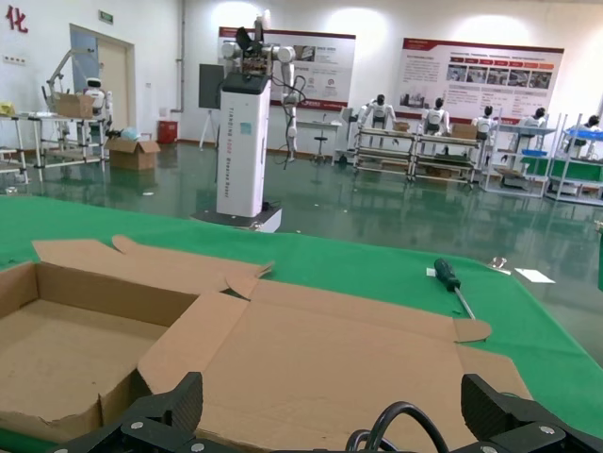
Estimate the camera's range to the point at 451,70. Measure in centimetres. Roughly 592.2 centimetres
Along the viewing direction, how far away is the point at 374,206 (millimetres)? Roughly 4295 millimetres
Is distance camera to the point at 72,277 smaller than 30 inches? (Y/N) Y
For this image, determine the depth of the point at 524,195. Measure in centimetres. Roughly 549.1 centimetres
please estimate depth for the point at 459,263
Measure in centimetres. Roughly 75.8 centimetres
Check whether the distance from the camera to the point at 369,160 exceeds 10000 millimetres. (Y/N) N
